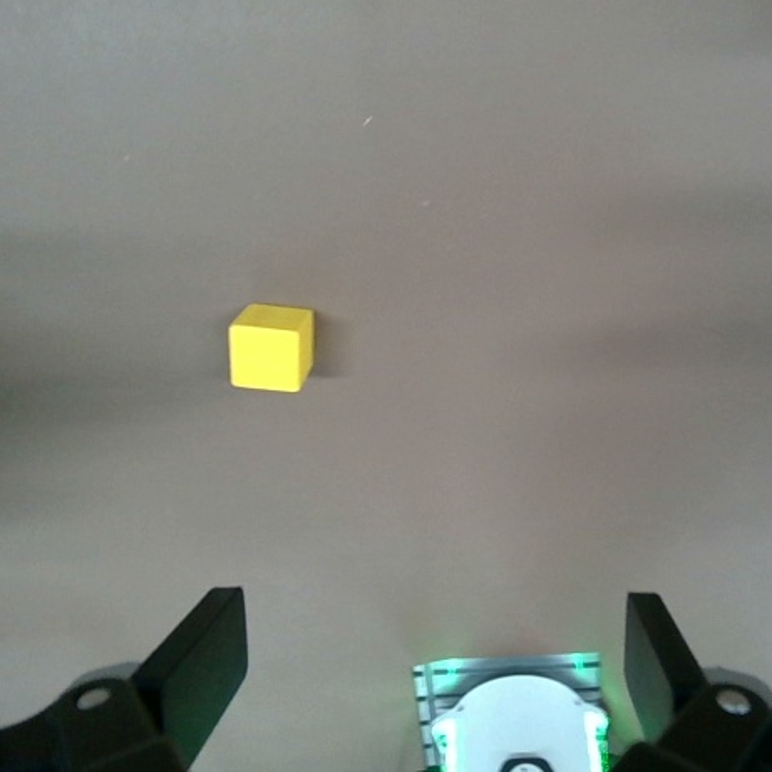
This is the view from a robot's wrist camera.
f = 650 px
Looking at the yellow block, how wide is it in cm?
6.2
